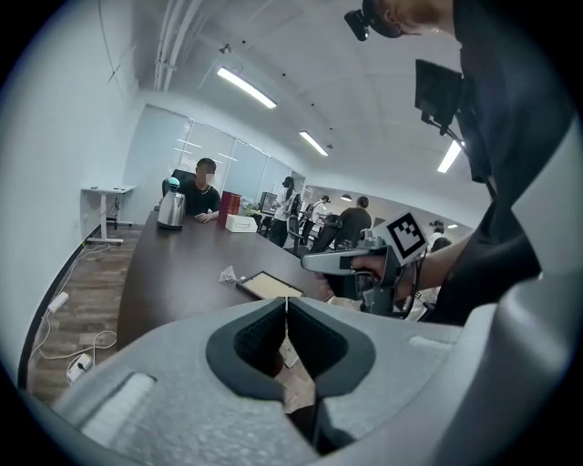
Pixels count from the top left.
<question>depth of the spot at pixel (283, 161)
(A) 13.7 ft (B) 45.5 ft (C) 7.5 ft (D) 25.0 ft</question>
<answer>(A) 13.7 ft</answer>
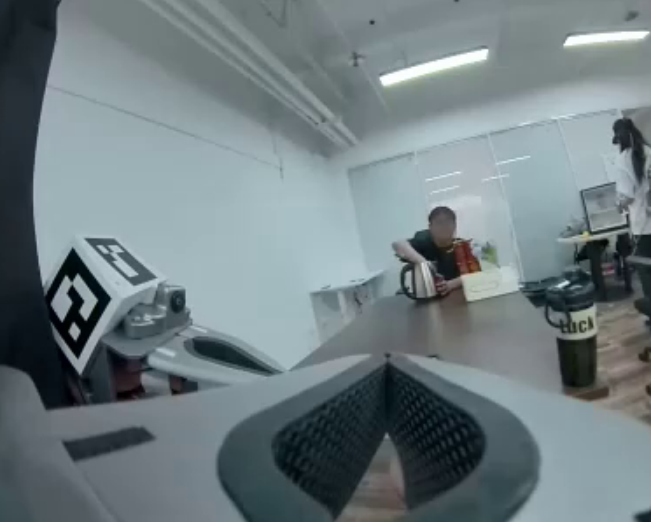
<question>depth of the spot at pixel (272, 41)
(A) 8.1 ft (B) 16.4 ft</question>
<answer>(A) 8.1 ft</answer>
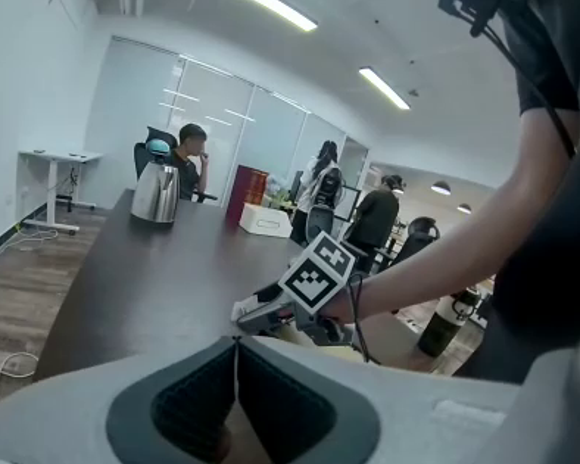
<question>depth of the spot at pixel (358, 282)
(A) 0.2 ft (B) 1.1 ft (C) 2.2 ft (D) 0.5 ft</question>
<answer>(B) 1.1 ft</answer>
